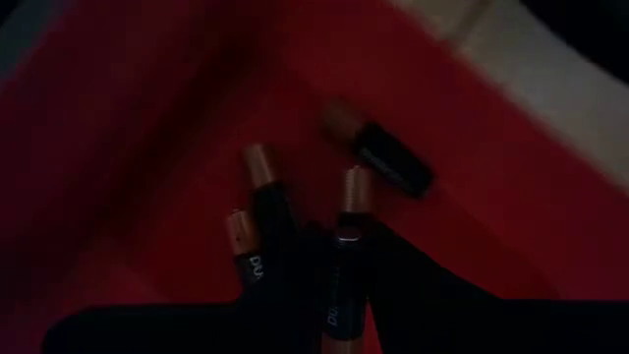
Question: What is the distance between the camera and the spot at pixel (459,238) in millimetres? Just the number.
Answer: 128

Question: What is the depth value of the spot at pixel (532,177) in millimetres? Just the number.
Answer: 127

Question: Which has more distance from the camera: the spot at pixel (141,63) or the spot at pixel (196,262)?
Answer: spot at pixel (196,262)

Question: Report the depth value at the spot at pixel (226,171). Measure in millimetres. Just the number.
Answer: 132

